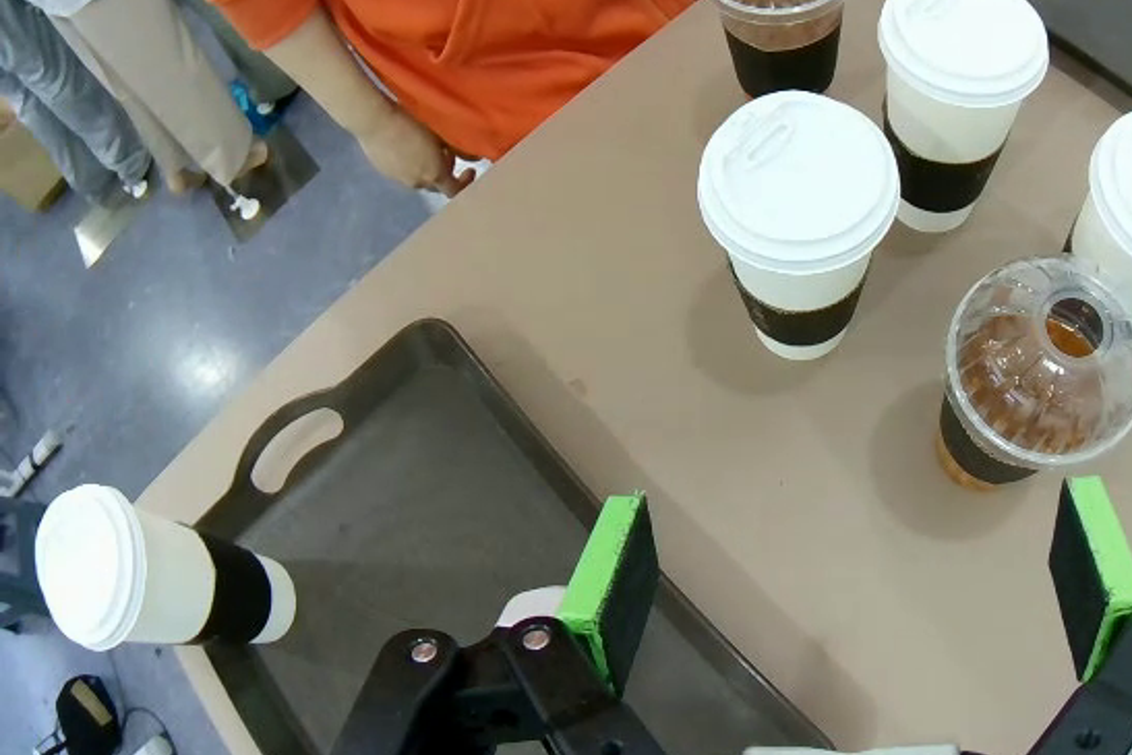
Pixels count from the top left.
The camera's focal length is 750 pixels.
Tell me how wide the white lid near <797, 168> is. Looks like 8.9 centimeters.
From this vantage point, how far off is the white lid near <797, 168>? I'd estimate 32.3 centimeters.
